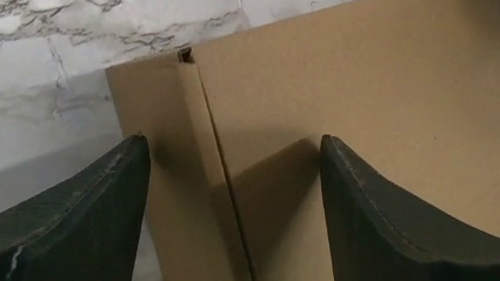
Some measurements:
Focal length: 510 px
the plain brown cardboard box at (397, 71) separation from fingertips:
6.5 centimeters
